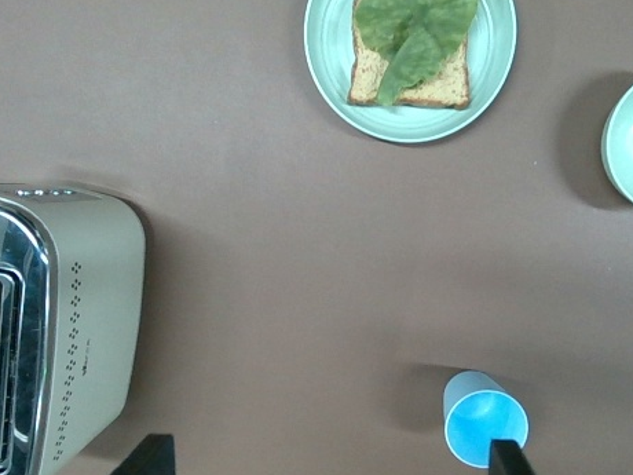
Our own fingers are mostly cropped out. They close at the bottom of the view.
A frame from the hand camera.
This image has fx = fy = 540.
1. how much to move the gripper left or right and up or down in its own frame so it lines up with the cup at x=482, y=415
Right: 5.1 in and down: 5.0 in.
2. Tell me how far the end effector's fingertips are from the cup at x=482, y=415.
Roughly 16.7 in.
